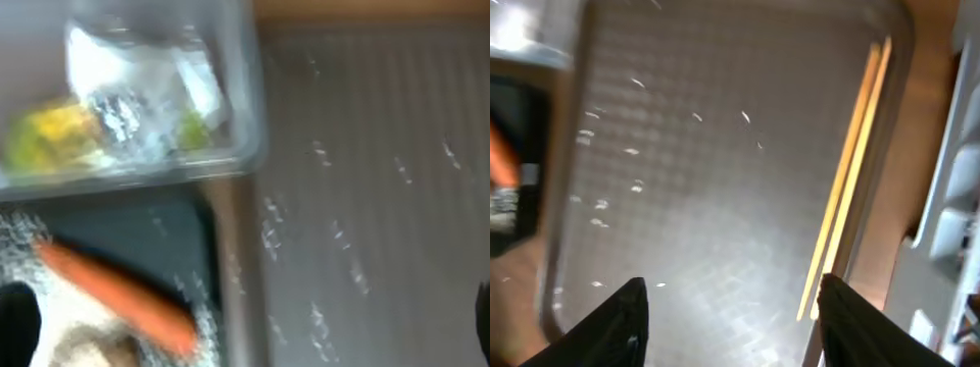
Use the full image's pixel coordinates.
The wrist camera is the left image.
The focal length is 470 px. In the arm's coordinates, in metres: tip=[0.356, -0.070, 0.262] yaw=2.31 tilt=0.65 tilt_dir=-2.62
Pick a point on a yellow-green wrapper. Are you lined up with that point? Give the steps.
Yellow-green wrapper: pixel (46, 138)
Where the gripper would land, going straight down: (199, 243)
Error right in the image ≈ -0.109 m
Error up in the image ≈ 0.072 m
Image right, in the arm's axes = (cos(yaw), sin(yaw)) = (cos(2.31), sin(2.31)) = (-0.674, 0.739)
Image up, in the arm's axes = (-sin(yaw), cos(yaw)) = (-0.739, -0.674)
Move = error right · image right + error up · image up = -0.109 · (-0.674, 0.739) + 0.072 · (-0.739, -0.674) = (0.020, -0.129) m
New position = tip + move = (0.356, -0.070) + (0.020, -0.129) = (0.376, -0.199) m
Distance to move = √(0.020² + (-0.129)²) = 0.131 m
Lined up (within 0.02 m)? 0.131 ≥ 0.02, so no
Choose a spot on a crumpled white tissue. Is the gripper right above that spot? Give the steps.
Crumpled white tissue: pixel (140, 73)
Where the gripper would land, going straight down: (199, 243)
Error right in the image ≈ -0.048 m
Error up in the image ≈ 0.125 m
Image right, in the arm's axes = (cos(yaw), sin(yaw)) = (cos(2.31), sin(2.31)) = (-0.674, 0.739)
Image up, in the arm's axes = (-sin(yaw), cos(yaw)) = (-0.739, -0.674)
Move = error right · image right + error up · image up = -0.048 · (-0.674, 0.739) + 0.125 · (-0.739, -0.674) = (-0.060, -0.120) m
New position = tip + move = (0.356, -0.070) + (-0.060, -0.120) = (0.296, -0.190) m
Distance to move = √((-0.060)² + (-0.120)²) = 0.134 m
Lined up (within 0.02 m)? 0.134 ≥ 0.02, so no
